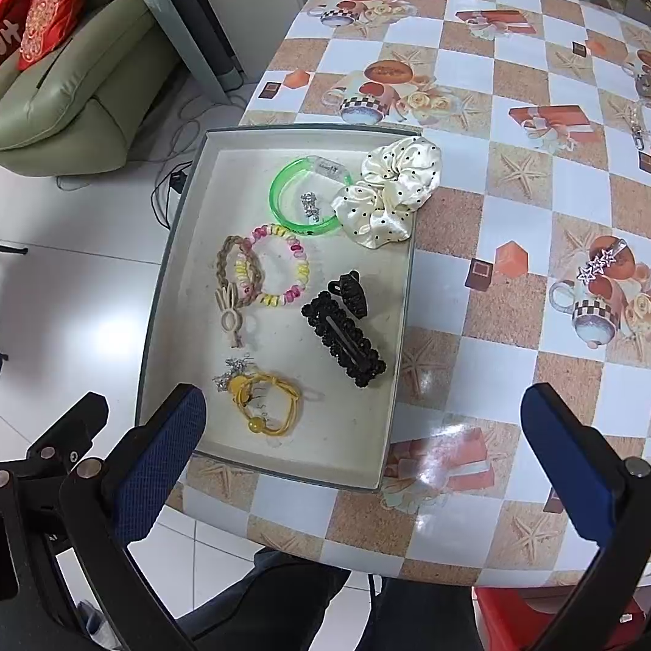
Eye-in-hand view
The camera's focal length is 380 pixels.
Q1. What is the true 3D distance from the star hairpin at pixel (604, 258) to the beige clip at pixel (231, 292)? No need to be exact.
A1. about 330mm

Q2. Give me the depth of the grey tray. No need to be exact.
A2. about 309mm

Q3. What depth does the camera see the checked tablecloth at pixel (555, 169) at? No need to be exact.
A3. about 321mm

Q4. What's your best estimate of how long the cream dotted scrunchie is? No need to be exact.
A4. about 100mm

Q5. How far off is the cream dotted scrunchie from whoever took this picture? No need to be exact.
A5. about 273mm

